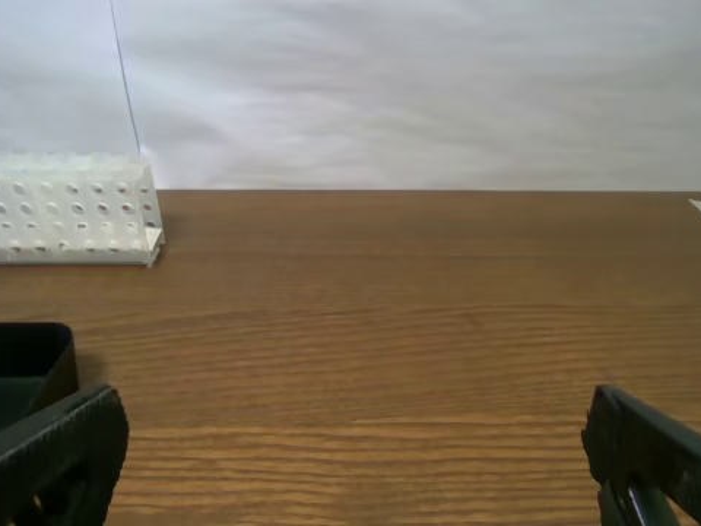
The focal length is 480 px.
From the fingertips, the distance to the white rack @ (53,209) comes to seventeen inches.
Relative to the camera, the black tray @ (13,357) sits at a depth of thirteen inches.
In the left-right direction, the black tray @ (13,357) is displaced from the claw by ten inches to the left.
